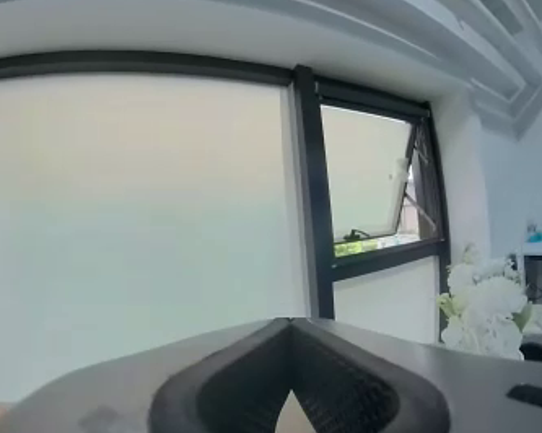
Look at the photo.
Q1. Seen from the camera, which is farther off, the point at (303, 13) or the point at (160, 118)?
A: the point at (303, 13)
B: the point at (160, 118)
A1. B

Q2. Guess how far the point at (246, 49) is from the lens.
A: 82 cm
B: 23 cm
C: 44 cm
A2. A

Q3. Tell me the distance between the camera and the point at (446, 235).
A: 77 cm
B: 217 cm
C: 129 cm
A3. C

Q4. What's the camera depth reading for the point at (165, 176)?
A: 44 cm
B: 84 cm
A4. B

